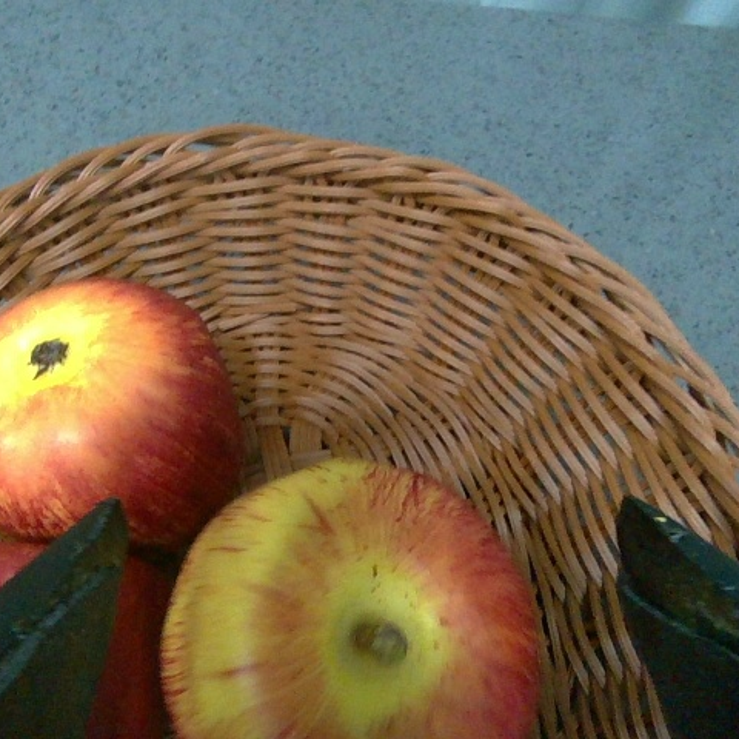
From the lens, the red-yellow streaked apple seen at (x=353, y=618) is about eleven centimetres away.
